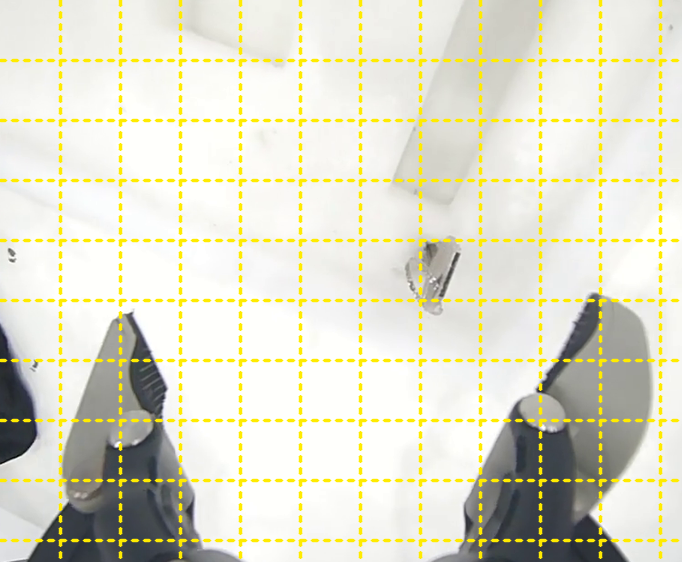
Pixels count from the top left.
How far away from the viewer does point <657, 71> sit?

That's 12.2 centimetres.

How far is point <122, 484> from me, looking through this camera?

Looks like 7.3 centimetres.

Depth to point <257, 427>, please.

Somewhere near 26.7 centimetres.

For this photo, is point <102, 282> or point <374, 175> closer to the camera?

Point <374, 175>, it seems.

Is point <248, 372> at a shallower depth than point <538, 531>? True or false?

false

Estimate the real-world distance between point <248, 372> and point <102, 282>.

Just about 9.7 centimetres.

